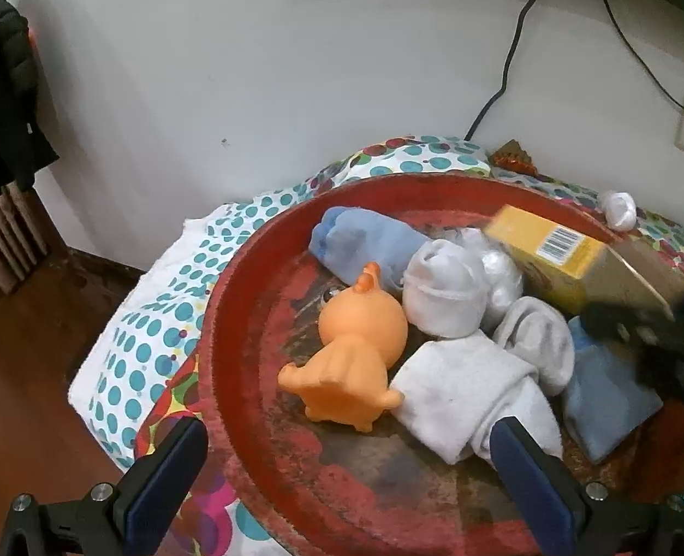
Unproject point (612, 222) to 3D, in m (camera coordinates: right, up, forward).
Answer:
(0.290, 0.073, 0.275)

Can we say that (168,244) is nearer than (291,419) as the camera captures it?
No

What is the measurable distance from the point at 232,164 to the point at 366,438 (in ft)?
2.009

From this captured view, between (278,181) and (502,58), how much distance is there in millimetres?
439

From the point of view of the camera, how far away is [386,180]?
0.972 ft

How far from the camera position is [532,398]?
121 mm

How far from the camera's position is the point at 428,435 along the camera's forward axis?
0.132 meters

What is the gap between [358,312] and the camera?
15.8 cm

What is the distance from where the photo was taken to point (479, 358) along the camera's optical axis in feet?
0.451

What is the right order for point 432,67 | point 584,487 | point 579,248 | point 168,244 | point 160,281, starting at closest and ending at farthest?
point 584,487 → point 579,248 → point 432,67 → point 160,281 → point 168,244

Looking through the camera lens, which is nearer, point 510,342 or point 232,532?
point 232,532

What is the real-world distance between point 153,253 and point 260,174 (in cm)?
65.4

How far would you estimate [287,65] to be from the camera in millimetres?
446

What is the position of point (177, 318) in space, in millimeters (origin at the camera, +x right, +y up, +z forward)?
(-197, -44, 368)

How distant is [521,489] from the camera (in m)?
0.072

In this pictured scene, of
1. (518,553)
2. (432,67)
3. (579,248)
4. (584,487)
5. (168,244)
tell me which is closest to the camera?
(584,487)

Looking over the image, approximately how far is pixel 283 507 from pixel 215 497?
0.048 metres

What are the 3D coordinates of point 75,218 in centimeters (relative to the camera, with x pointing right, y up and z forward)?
(-123.4, 32.8, 119.4)

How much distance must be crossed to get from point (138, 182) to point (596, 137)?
1020mm

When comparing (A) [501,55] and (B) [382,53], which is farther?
(B) [382,53]

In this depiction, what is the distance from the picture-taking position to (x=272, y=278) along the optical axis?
25.0 cm

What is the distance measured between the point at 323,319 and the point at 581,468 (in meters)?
0.163

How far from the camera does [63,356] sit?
1.063 meters
